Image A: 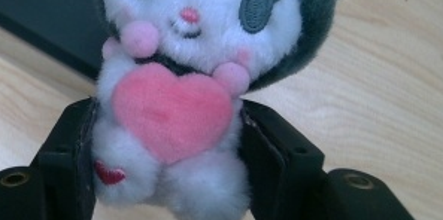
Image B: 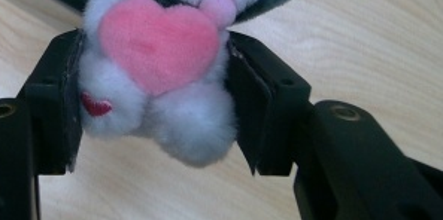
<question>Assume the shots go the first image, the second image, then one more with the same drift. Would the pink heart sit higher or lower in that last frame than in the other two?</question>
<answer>higher</answer>
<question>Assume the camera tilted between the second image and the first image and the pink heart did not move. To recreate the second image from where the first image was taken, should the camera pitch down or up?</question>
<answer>down</answer>
